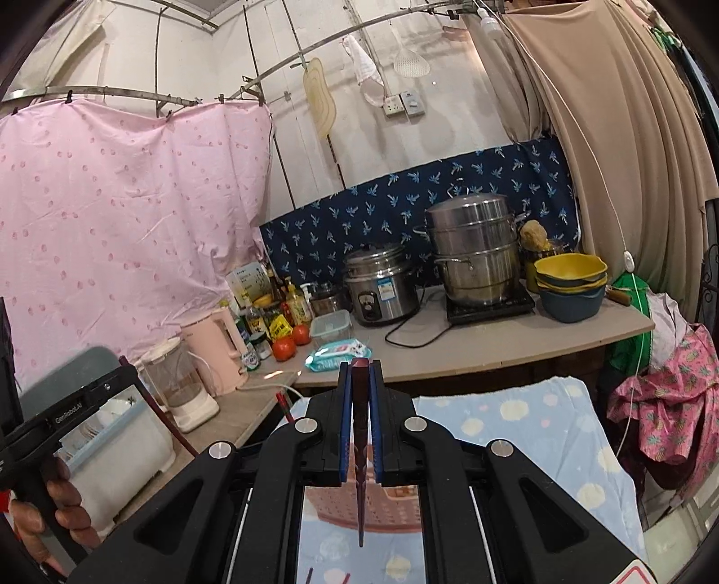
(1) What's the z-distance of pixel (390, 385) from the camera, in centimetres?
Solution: 70.4 centimetres
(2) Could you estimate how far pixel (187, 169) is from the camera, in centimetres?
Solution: 90.6 centimetres
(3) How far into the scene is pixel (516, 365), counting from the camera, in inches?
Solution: 23.0 inches
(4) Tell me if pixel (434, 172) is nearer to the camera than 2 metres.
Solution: yep
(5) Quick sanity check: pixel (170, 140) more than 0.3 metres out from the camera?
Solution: yep
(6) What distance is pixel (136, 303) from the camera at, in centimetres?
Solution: 66.6 centimetres
